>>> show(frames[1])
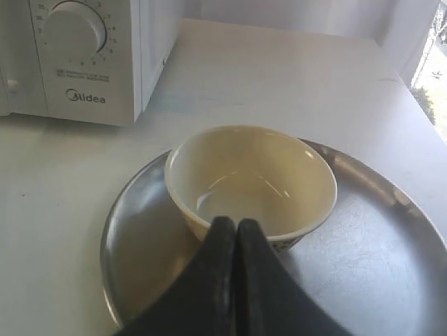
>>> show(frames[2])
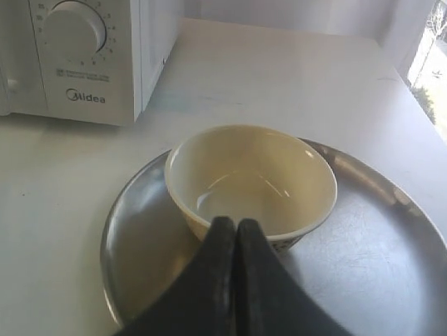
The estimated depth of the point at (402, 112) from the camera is 21.0 inches.
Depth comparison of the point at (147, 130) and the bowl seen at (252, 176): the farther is the point at (147, 130).
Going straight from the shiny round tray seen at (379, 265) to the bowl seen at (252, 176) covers 5.1 inches.
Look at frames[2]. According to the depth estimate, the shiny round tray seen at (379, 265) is 12.9 inches from the camera.
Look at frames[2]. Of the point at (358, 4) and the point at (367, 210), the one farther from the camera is the point at (358, 4).
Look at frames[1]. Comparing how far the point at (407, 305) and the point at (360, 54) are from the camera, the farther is the point at (360, 54).
